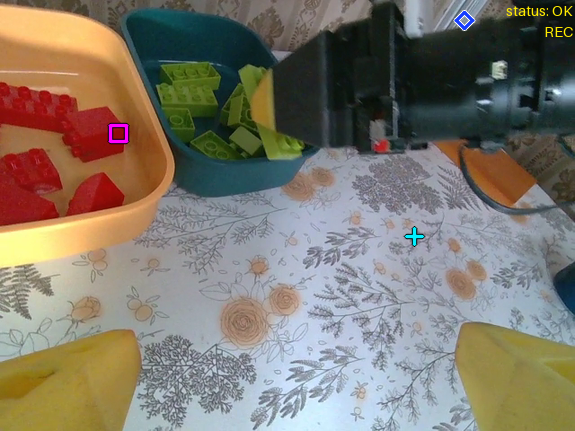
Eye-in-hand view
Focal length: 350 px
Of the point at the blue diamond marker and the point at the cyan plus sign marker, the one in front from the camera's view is the point at the cyan plus sign marker.
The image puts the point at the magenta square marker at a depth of 31 centimeters.
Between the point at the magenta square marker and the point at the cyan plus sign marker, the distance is 34 centimeters.
